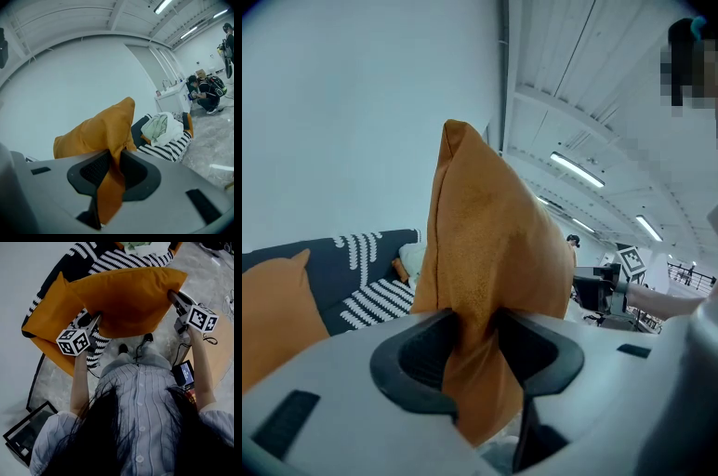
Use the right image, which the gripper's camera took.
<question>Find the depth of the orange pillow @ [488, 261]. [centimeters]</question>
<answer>9.8 cm</answer>
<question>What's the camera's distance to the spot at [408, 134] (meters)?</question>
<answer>0.625 m</answer>
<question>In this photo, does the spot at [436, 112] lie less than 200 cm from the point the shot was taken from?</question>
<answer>yes</answer>
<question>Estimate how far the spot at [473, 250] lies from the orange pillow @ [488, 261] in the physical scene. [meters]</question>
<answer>0.013 m</answer>
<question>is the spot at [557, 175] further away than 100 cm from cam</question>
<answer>yes</answer>
